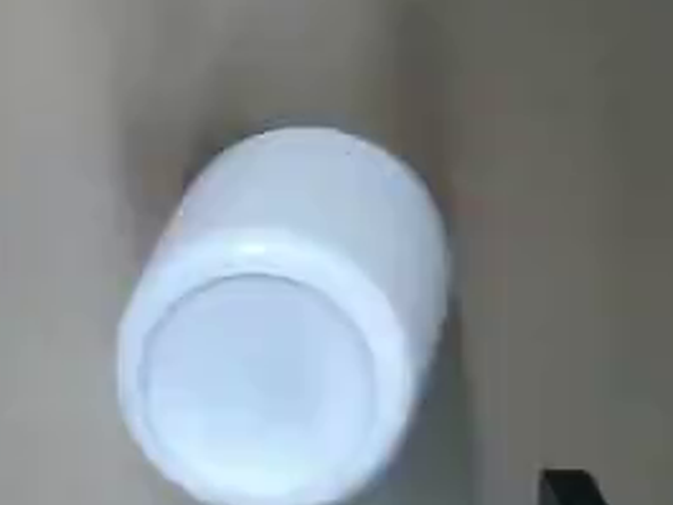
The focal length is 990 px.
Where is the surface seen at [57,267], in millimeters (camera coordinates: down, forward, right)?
(4, 272, -77)

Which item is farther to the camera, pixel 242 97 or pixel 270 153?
pixel 242 97

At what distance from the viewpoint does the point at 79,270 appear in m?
0.271

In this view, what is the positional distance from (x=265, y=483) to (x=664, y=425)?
0.126m

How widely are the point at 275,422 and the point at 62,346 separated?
11.2cm

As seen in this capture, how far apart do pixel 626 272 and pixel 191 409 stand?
128mm

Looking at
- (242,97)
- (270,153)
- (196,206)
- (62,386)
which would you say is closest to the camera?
(196,206)

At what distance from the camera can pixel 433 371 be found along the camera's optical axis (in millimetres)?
269

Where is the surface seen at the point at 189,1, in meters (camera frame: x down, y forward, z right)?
(-0.066, 0.253, -0.039)

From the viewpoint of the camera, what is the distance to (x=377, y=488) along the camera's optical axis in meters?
0.278

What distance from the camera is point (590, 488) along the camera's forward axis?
5.34 inches

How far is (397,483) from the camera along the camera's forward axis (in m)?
0.277

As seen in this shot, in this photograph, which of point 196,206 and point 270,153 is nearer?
point 196,206

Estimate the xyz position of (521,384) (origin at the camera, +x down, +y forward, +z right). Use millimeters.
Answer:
(35, 268, 49)

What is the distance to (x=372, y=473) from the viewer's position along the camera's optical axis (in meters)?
0.190

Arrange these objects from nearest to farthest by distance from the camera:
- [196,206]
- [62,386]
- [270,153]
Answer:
[196,206], [270,153], [62,386]

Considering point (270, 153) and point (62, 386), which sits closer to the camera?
point (270, 153)

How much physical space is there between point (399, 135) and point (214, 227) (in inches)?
3.27

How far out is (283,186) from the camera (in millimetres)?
208

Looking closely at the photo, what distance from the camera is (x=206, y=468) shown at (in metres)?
0.190

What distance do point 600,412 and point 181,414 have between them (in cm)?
12.8

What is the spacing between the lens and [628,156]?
0.830 feet

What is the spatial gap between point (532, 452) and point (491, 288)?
0.047 meters
